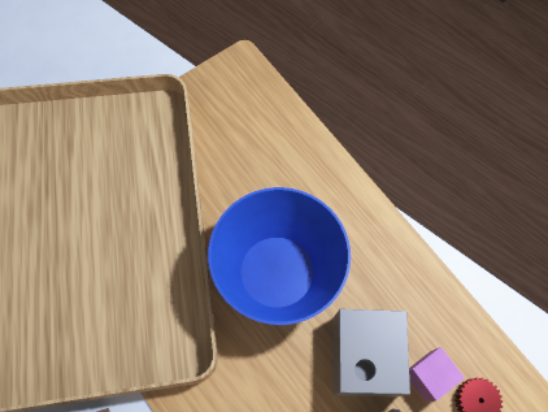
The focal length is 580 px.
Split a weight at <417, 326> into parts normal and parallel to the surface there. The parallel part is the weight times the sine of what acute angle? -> 0 degrees
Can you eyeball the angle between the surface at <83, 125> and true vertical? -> 90 degrees
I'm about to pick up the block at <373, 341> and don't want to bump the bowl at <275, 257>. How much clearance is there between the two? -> 1.5 centimeters
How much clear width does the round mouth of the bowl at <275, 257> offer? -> 13.7 centimeters
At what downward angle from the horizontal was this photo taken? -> 69 degrees
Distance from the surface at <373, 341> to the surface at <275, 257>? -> 14.7 centimeters
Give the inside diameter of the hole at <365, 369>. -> 2.1 centimeters
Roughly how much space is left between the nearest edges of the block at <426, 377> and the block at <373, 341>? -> 0.7 centimeters
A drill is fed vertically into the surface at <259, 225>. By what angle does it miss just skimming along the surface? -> 24 degrees
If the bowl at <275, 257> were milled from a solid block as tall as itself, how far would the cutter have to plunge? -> 7.3 centimeters
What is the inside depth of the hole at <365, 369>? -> 1.7 centimeters
